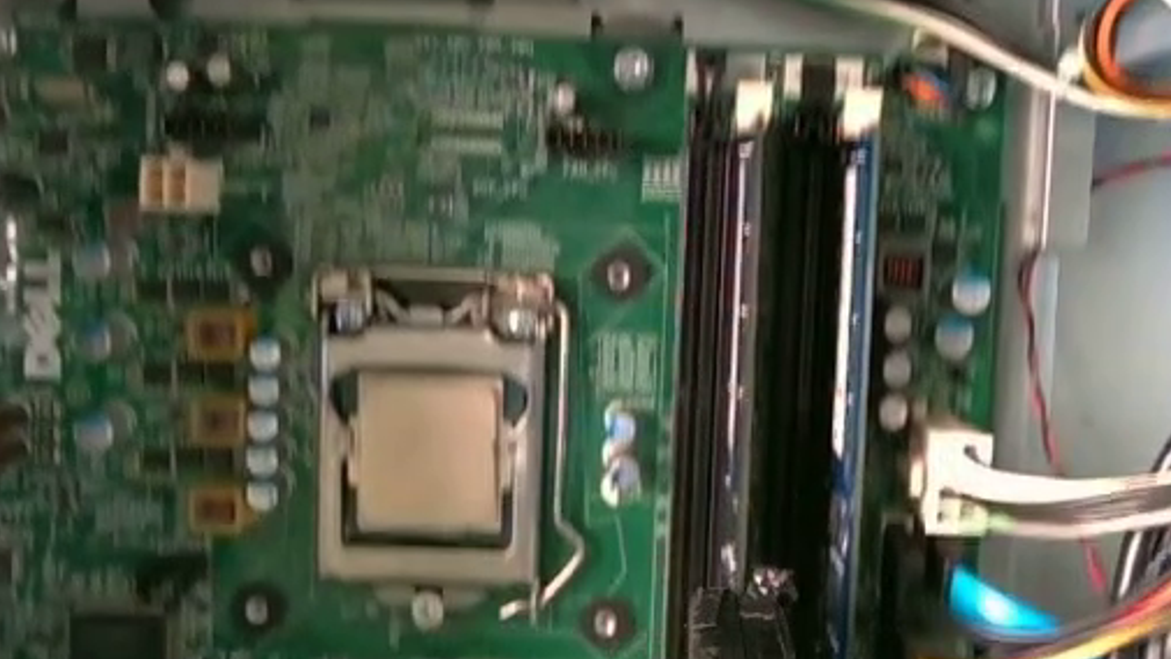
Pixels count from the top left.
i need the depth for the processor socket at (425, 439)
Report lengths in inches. 7.5in
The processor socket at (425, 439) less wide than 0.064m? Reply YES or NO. YES
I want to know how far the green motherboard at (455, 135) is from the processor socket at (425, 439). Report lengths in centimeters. 6.4cm
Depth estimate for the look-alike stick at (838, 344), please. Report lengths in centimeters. 17.8cm
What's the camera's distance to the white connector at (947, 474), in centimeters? 17.5cm
